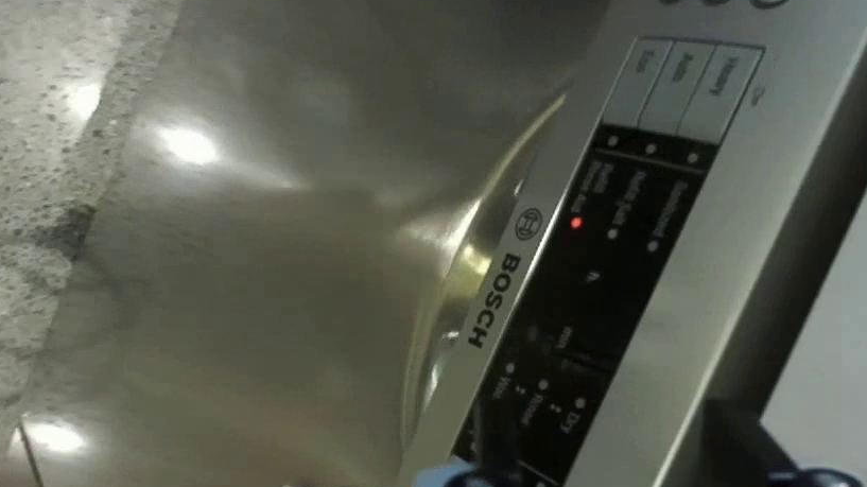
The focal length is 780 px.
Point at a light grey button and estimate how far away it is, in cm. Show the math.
Position in the image: (734, 61)
Endpoints: (697, 139), (740, 47)
Size in pixels = √((740 − 697)² + (139 − 47)²) = 102 px
True size ≈ 2.9 cm
Distance = focal length × true size ÷ size in pixels = 780 × 2.9 ÷ 102 = 22.2 cm
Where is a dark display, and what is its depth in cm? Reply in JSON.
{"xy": [644, 169], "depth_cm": 24.1}
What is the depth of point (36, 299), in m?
0.763
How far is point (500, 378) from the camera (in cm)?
25.9
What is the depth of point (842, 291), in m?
0.207
